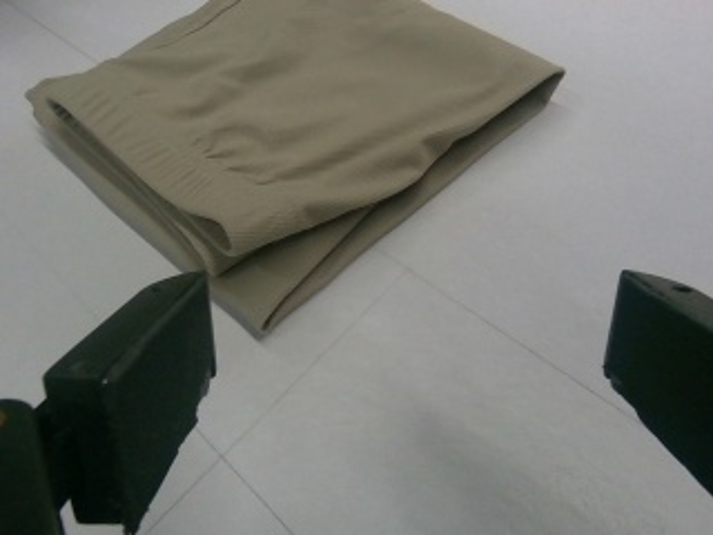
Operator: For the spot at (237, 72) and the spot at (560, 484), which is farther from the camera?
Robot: the spot at (237, 72)
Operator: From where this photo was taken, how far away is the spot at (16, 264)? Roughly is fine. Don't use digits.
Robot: eight inches
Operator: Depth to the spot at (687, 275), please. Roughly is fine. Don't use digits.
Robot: seven inches
